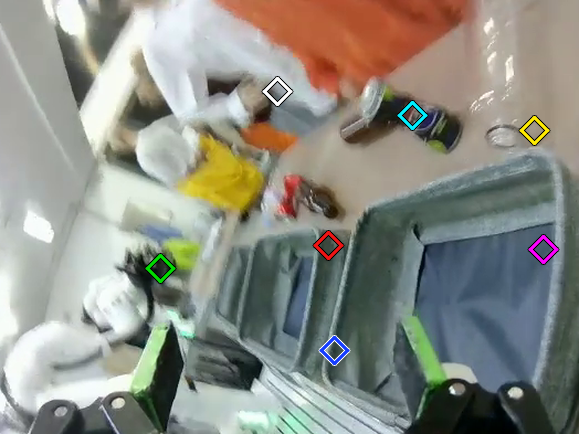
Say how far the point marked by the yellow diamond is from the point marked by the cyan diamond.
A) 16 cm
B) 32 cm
A)

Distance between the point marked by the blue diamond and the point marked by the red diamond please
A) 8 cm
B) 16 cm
B)

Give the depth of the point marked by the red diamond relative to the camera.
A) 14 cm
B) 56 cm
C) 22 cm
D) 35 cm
B)

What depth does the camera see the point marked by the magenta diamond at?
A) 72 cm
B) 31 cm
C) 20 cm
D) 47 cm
B)

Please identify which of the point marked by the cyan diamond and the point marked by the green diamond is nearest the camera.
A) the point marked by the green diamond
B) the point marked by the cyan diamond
B)

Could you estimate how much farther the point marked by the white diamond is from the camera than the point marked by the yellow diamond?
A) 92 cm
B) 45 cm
A)

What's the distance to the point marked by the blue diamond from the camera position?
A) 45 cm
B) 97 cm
A)

